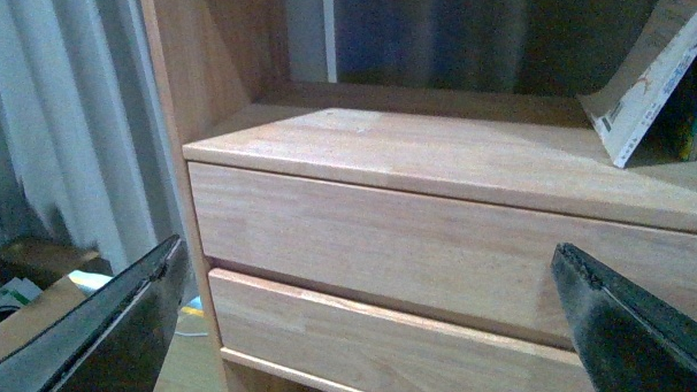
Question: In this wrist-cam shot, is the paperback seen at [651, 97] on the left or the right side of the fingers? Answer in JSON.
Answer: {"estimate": "right"}

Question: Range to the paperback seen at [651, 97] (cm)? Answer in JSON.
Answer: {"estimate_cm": 39.5}

